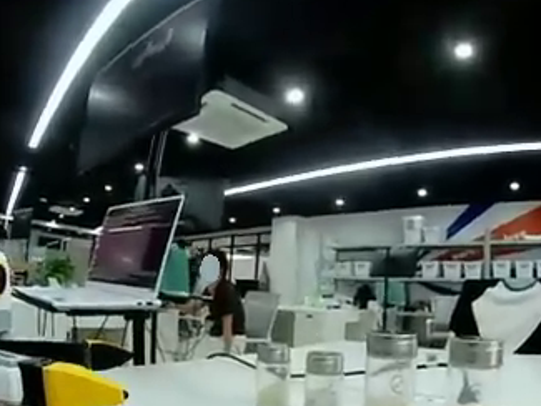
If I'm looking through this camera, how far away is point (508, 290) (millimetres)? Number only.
991
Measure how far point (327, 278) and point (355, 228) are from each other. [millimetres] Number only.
1000
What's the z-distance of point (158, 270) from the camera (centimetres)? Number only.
73.1
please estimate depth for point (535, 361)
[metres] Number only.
0.657
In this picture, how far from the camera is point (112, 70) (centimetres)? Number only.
98.6
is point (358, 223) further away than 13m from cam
no
